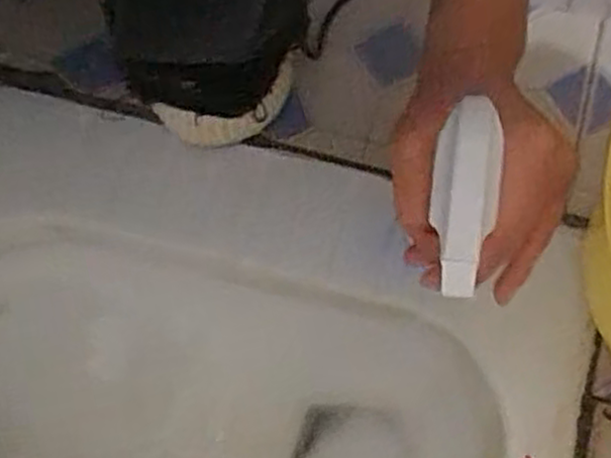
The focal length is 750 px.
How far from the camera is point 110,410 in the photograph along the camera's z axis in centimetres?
56.6

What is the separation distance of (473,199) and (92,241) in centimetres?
34.2

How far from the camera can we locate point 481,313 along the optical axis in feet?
1.727

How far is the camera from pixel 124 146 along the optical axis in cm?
59.5

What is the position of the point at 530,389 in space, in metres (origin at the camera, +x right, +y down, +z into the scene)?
(0.152, 0.110, 0.507)

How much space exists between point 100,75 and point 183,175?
93 millimetres

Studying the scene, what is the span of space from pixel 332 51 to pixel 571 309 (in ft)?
0.848

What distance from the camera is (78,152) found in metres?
0.595

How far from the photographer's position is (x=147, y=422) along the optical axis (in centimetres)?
57.1

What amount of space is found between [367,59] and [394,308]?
194 mm

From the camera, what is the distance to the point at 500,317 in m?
0.524

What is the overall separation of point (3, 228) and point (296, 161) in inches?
9.02

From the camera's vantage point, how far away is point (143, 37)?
0.547 metres

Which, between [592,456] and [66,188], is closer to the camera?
[592,456]

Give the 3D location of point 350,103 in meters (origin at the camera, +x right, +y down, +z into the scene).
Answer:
(0.033, -0.091, 0.585)

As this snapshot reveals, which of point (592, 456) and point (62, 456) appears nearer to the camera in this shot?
point (592, 456)

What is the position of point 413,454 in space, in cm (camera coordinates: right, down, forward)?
(9.1, 19.0, 61.9)

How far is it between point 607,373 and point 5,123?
482 mm

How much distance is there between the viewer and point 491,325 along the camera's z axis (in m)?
0.522

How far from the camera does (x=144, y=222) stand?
22.88 inches
